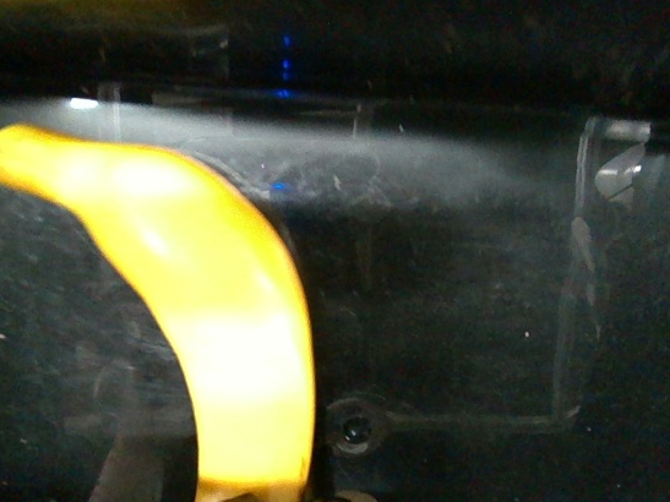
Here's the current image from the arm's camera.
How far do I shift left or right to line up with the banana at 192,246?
Left: 2 cm.
